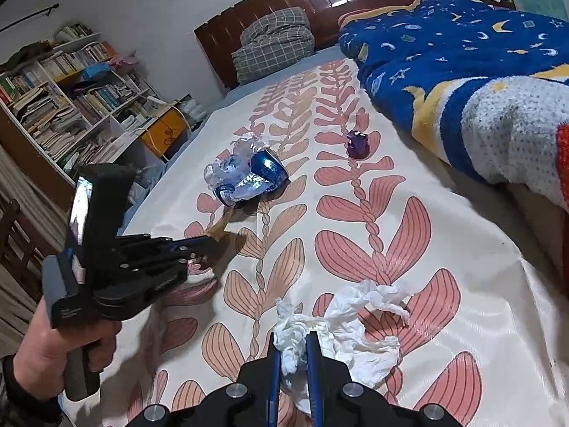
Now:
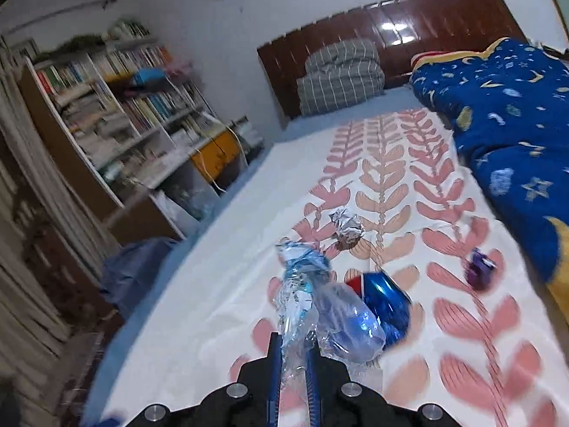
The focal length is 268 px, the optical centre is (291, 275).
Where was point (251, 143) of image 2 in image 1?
[196, 118]
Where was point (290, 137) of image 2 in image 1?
[227, 103]
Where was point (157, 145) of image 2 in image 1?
[108, 133]
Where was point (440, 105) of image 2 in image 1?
[352, 49]
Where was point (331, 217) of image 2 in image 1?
[246, 143]
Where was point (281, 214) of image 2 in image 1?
[211, 155]
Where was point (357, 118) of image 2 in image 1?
[286, 76]
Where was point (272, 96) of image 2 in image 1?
[212, 72]
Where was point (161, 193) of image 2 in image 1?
hidden
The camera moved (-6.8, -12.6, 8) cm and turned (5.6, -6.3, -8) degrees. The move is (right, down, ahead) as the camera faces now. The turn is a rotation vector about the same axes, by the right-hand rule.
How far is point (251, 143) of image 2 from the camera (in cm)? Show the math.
In image 1: (196, 118)
Lens distortion: too large to triangulate
Depth by eye ≈ 162.4 cm
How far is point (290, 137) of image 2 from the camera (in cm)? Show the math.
In image 1: (227, 103)
Lens distortion: too large to triangulate
Depth by eye ≈ 104.5 cm
